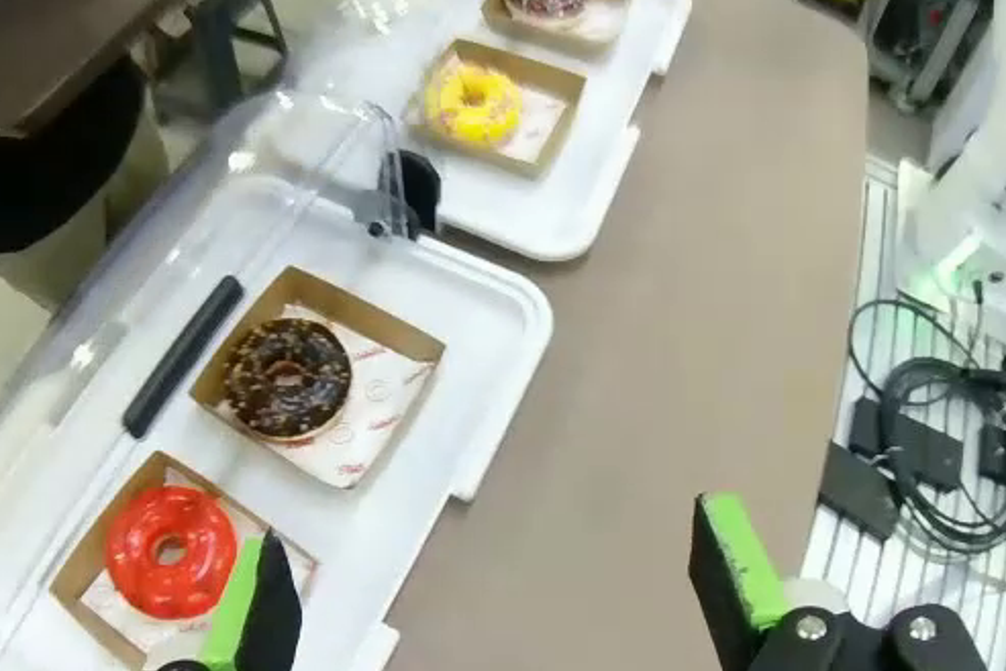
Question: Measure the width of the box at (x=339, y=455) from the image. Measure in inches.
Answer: Probably around 5.7 in.

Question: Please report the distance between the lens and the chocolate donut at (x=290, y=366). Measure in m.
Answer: Roughly 0.525 m.

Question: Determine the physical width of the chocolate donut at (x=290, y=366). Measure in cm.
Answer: The chocolate donut at (x=290, y=366): about 8.9 cm.

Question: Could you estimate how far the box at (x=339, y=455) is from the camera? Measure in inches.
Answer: The box at (x=339, y=455) sits about 19.9 in away.

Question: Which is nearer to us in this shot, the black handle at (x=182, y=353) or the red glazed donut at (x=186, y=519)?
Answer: The black handle is nearer.

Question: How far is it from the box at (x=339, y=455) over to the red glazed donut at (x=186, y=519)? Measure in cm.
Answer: I'd say 11.5 cm.

